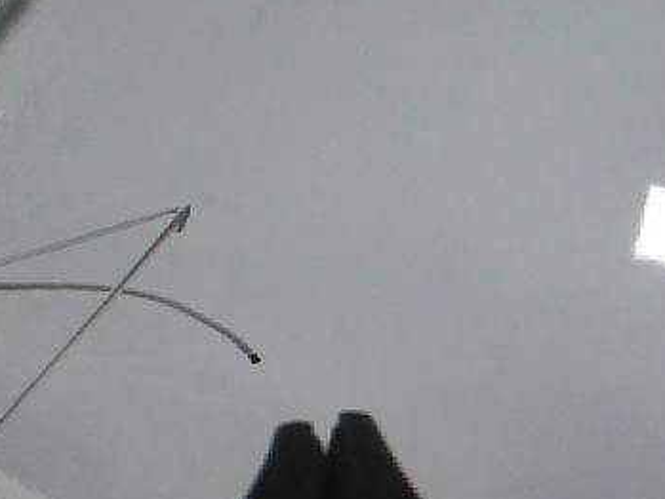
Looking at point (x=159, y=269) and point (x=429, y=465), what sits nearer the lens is point (x=429, y=465).
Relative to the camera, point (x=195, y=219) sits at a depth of 33.3 cm.
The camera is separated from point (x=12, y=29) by 40.4 cm.
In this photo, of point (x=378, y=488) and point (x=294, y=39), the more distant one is point (x=294, y=39).
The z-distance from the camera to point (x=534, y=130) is 30.4 cm.
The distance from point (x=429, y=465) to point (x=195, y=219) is 12.3 cm.
